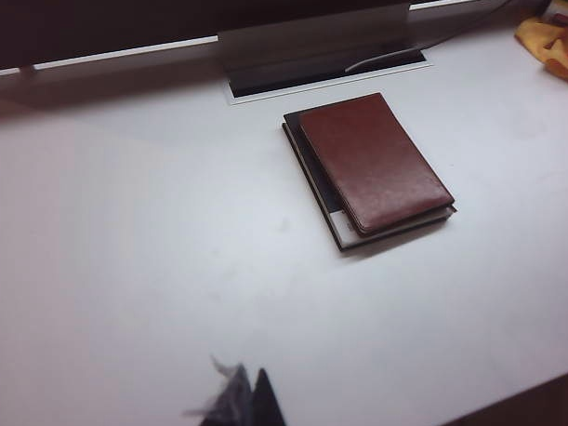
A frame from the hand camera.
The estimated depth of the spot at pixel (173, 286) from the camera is 0.55 m.
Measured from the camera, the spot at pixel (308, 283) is 0.56 m away.
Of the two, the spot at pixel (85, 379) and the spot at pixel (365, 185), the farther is the spot at pixel (365, 185).
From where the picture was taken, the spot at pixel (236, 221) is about 0.60 m away.
